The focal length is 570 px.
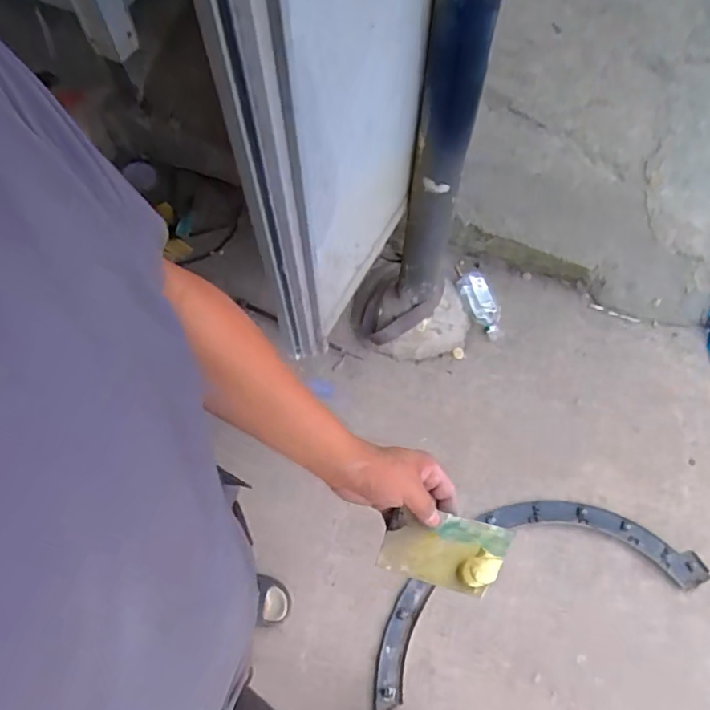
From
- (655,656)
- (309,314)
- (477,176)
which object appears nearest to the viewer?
(309,314)

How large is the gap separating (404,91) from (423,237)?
1.443 ft

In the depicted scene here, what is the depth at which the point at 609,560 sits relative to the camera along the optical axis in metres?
1.435

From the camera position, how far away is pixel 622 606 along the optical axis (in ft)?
4.519

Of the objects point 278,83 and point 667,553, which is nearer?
point 278,83

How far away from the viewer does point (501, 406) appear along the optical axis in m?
1.661

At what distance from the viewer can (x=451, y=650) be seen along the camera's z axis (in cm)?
135.7

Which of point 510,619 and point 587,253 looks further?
point 587,253

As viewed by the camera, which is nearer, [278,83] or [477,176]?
[278,83]

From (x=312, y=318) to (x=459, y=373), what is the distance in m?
0.743

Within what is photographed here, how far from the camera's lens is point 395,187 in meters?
1.297

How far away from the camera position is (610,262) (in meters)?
1.687

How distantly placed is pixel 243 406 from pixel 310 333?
22.97 inches

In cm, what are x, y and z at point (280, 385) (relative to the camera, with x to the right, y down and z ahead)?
(-7.0, 3.0, 54.5)

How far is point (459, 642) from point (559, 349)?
879mm

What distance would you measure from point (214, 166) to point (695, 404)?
5.368 feet

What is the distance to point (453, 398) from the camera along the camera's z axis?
167.4cm

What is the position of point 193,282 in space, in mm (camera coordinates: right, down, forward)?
(-144, -63, 530)

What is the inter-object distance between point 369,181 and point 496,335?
0.785 meters

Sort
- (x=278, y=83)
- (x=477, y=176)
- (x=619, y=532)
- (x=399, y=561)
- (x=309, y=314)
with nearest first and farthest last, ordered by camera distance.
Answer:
(x=399, y=561)
(x=278, y=83)
(x=309, y=314)
(x=619, y=532)
(x=477, y=176)

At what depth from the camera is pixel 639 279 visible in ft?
5.562

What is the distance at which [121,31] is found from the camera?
5.422 feet

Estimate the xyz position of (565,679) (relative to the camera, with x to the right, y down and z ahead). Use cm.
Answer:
(50.9, 78.9, 130.2)
